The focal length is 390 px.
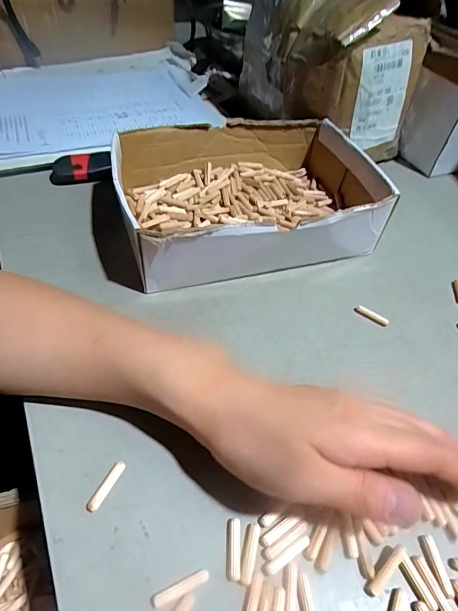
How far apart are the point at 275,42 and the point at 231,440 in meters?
0.406

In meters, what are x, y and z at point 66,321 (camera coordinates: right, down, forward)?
(-0.103, 0.010, 0.248)

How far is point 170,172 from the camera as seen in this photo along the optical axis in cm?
40.8

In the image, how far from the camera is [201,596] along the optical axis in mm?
198

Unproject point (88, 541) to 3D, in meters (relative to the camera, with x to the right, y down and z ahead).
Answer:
(-0.077, 0.129, 0.213)

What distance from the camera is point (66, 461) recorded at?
23.9 cm

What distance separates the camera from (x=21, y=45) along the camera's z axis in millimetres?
759

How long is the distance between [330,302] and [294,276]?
42mm

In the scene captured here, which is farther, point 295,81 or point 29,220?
point 29,220

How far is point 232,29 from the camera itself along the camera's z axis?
58.5 cm

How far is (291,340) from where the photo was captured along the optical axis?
0.309 m

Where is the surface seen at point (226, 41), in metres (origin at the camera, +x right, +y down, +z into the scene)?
(-0.005, -0.406, 0.598)

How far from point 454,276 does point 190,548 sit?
1.080ft

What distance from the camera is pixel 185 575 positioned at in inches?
8.03

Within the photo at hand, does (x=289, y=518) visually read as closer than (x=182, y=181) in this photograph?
Yes

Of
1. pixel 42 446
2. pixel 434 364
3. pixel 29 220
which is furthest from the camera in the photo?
pixel 29 220

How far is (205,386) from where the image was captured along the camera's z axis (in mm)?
217

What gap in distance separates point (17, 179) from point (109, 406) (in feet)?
1.021

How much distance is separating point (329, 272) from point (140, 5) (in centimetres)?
52.7

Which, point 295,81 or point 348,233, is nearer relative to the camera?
point 348,233

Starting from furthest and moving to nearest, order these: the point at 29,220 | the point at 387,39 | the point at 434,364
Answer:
1. the point at 29,220
2. the point at 387,39
3. the point at 434,364

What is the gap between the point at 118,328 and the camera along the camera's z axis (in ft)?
0.804

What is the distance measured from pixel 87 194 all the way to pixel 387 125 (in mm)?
353
